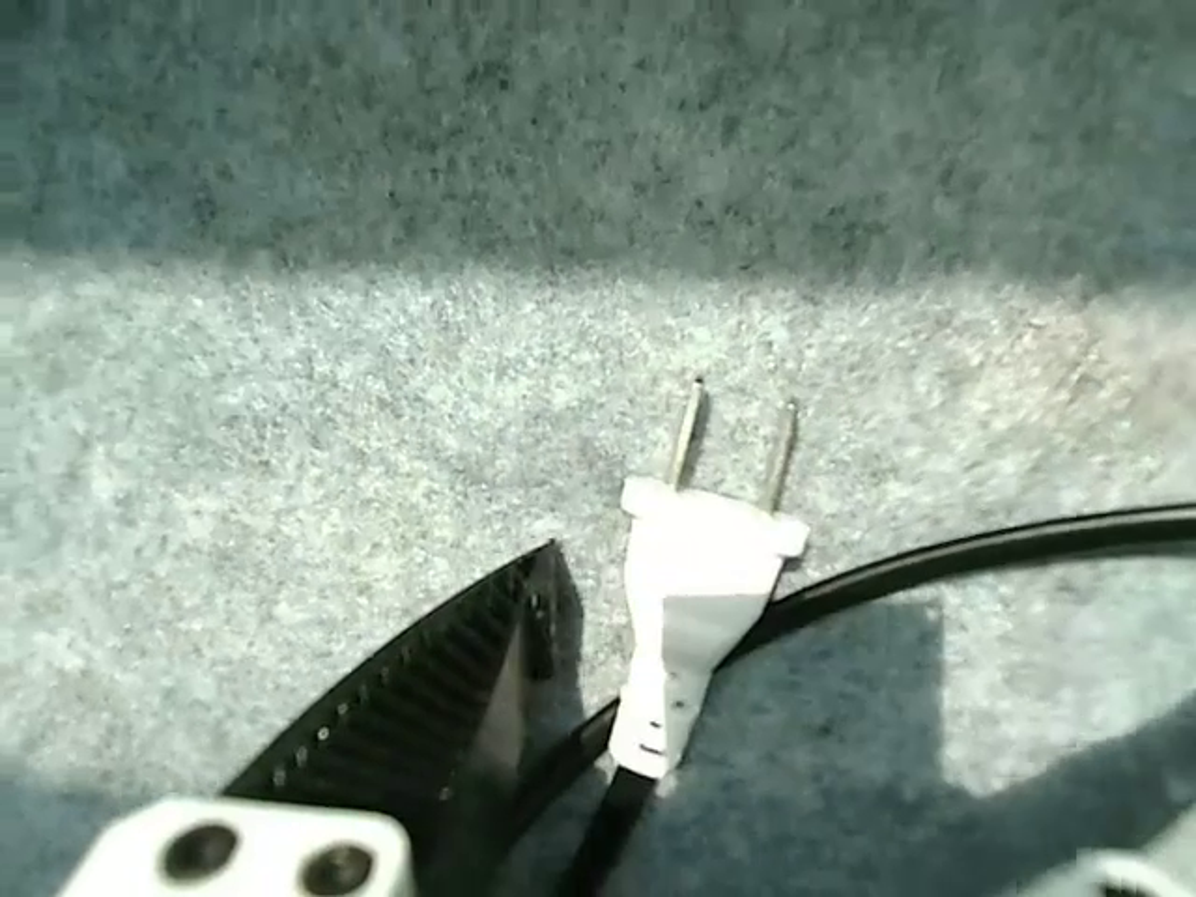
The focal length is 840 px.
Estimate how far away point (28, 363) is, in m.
0.130
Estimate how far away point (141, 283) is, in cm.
12.6
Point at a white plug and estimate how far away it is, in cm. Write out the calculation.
Position in the image: (707, 552)
Endpoints: (630, 541), (760, 616)
Size in the image = √((760 - 630)² + (616 - 541)²) = 150 px
Real size ≈ 2.1 cm
Distance from the camera = focal length × real size / size in the image = 840 × 2.1 / 150 = 11.8 cm
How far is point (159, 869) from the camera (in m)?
0.069
